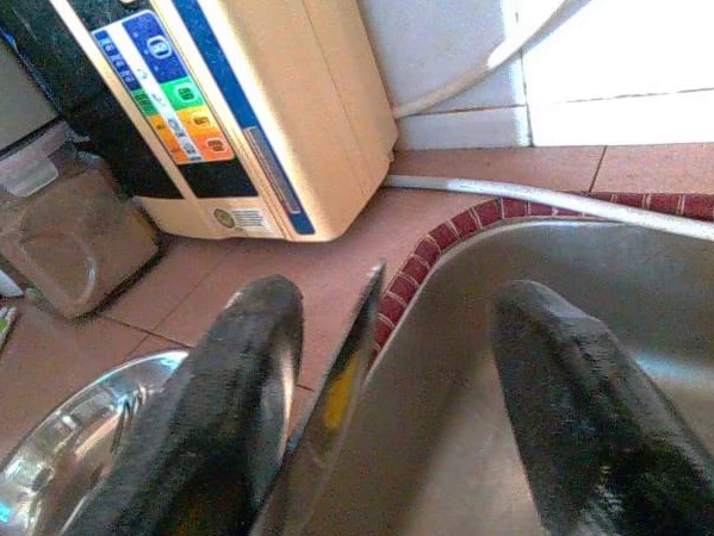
Input: Length of the straight line joining the spot at pixel (593, 216) and the spot at pixel (271, 184) in metres? Leave out the unit.
Output: 0.222
Input: Length of the straight line joining the spot at pixel (467, 128) and the spot at pixel (47, 203) in metres? Leave out the unit.
Output: 0.352
Input: Length of the straight line joining the spot at pixel (404, 207) and the spot at pixel (250, 27) in metres? Leave out the unit.
Output: 0.182
Input: Need depth of the spot at pixel (467, 128) from the camera. In metres, please. Leave out the unit.
Output: 0.415
Input: What's the depth to the spot at pixel (404, 207) in metres? Leave out the unit.
Output: 0.395
Input: Distance of the spot at pixel (250, 27) from the lens in metres? Leave out the unit.
Output: 0.269
Input: Where along the depth axis is the spot at pixel (593, 216), counting from the camera in metres? Leave out the unit.
Output: 0.323
